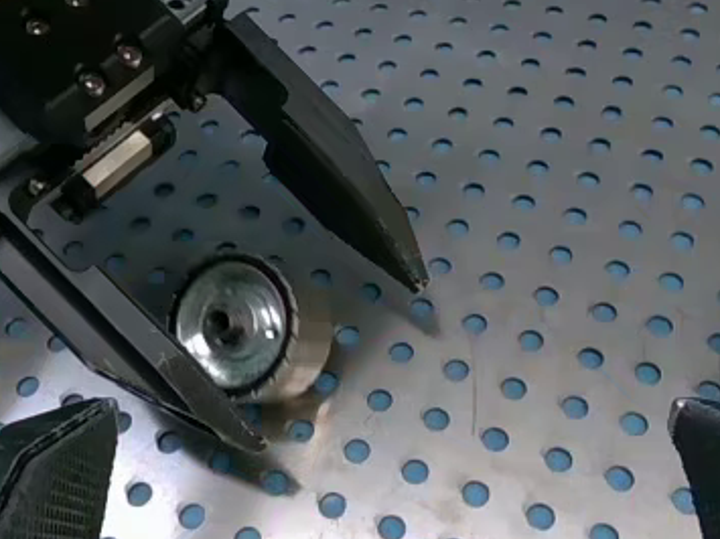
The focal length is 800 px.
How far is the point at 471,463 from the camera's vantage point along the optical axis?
0.638 feet

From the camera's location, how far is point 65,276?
0.165 m

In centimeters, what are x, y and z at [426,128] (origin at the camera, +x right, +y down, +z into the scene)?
(2.1, -4.6, 27.1)

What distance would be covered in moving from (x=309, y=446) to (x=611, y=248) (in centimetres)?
10.6

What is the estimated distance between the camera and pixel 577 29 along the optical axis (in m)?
0.303

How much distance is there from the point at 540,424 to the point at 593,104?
0.124 meters

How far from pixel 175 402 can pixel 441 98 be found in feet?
0.513

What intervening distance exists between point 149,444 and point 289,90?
9.5 centimetres

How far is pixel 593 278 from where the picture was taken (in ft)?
0.753

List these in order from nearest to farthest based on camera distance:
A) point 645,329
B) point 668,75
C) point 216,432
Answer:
1. point 216,432
2. point 645,329
3. point 668,75

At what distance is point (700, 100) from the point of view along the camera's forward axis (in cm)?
27.6

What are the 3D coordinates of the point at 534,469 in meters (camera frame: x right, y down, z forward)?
(0.042, 0.048, 0.193)

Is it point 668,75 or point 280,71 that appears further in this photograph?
point 668,75

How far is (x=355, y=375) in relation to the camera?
210 mm

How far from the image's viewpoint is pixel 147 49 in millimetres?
162

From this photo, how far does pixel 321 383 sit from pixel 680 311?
9.9 cm

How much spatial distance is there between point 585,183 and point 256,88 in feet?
0.370

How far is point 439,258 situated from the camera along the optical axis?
236 millimetres

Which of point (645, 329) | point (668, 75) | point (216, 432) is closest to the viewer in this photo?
point (216, 432)

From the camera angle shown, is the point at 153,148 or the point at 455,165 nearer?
the point at 153,148

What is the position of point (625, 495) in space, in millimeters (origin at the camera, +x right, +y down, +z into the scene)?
(62, 53, 188)

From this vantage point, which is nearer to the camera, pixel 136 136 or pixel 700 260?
pixel 136 136

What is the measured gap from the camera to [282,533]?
183mm
